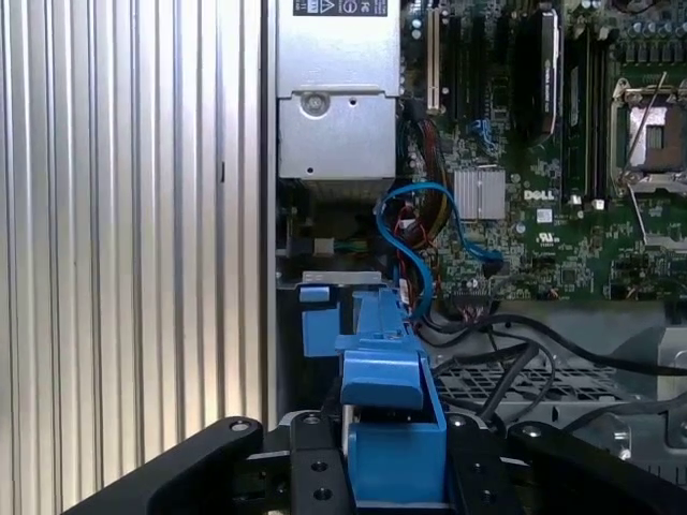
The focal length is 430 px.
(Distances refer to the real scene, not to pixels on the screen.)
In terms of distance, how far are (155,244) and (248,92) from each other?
164mm

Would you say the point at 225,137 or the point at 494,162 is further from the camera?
the point at 225,137

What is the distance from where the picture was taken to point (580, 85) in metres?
0.350

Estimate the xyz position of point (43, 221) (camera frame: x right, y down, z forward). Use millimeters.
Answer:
(-279, -39, 392)

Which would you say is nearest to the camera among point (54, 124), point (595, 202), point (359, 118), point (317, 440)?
point (317, 440)

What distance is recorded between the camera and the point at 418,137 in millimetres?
308

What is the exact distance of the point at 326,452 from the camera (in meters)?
0.100

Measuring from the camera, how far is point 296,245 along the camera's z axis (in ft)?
0.835

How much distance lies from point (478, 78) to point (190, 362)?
0.363m

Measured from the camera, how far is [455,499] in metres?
0.090

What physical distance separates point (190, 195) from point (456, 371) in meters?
0.285

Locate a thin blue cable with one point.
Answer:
(420,266)

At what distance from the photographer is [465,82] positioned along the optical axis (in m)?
0.364

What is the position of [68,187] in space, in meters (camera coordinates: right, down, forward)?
(-0.255, -0.070, 0.390)

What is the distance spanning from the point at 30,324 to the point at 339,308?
0.333 metres

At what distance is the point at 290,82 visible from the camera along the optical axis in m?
0.223

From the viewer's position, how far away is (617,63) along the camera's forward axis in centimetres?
36.2
